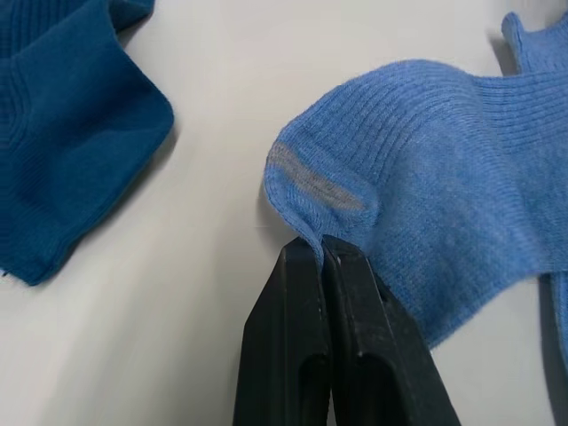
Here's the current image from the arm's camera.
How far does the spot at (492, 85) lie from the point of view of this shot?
~12.0 cm

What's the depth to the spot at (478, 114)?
~11.1 cm

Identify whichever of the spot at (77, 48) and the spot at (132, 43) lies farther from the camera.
the spot at (132, 43)

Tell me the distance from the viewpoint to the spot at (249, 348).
~6.1 cm

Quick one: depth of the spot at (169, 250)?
~11.2 cm

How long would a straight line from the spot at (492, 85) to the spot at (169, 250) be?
~12.2 cm

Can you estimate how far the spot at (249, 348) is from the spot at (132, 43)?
~17.0 cm

